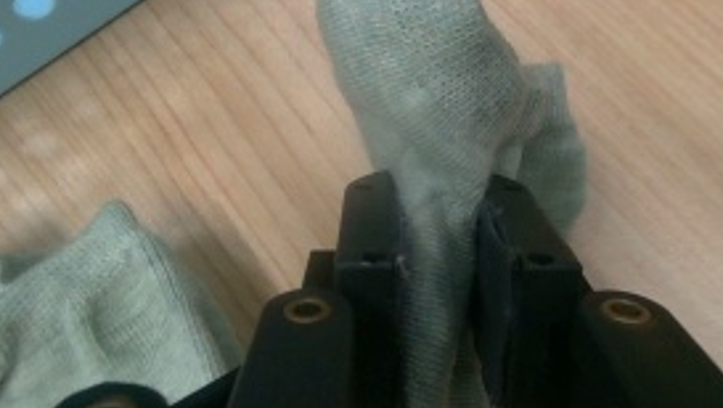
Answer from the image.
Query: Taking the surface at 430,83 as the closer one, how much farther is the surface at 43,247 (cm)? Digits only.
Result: 6.5
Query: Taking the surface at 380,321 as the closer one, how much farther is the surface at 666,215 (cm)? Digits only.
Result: 6.5
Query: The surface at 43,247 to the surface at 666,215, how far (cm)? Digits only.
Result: 15.5
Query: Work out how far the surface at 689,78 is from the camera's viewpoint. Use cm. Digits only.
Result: 15.1
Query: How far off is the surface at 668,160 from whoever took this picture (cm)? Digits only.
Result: 14.5
